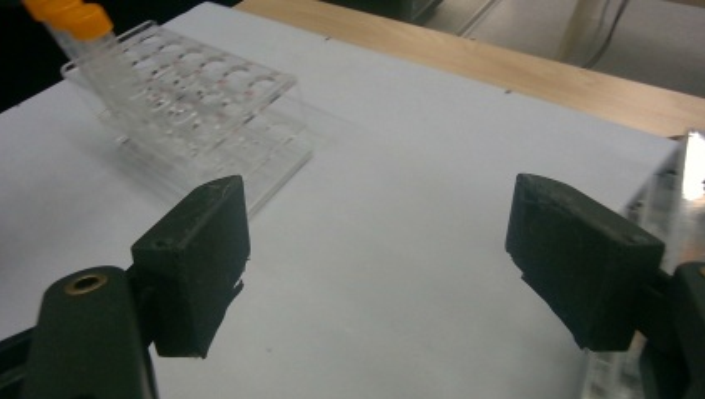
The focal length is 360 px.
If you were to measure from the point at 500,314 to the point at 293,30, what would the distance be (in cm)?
36.4

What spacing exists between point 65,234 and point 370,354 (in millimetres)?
229

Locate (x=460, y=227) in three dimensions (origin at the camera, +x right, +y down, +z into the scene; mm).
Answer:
(71, 19, 240)

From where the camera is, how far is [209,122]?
8.42 inches

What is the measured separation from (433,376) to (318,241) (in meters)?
0.105

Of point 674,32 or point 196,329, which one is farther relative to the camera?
point 674,32

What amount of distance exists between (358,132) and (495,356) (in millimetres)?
192

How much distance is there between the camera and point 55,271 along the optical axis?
237 millimetres

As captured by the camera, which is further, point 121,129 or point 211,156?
point 121,129

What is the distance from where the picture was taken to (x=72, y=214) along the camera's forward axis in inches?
10.50

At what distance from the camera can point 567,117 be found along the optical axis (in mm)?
297

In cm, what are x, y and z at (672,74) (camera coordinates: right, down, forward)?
(124.6, -48.9, 140.9)

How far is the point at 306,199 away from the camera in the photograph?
10.33 inches

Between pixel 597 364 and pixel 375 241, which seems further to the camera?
pixel 375 241

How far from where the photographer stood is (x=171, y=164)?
0.285m

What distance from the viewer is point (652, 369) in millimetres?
65

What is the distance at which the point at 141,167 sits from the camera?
292 millimetres
